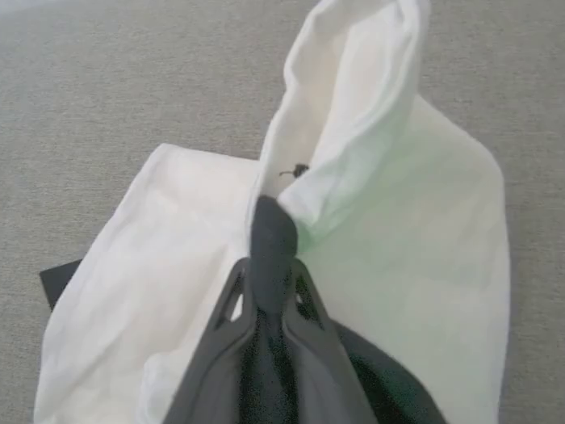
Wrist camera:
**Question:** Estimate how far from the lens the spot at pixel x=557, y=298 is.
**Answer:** 18.0 centimeters

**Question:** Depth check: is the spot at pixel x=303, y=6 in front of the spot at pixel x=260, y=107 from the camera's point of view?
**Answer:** no

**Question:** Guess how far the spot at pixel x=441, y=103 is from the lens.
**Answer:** 23.6 centimeters

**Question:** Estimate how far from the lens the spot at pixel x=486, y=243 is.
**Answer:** 17.2 centimeters

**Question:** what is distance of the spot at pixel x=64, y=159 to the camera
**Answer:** 28.0 centimeters

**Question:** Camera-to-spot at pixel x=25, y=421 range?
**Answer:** 21.1 centimeters

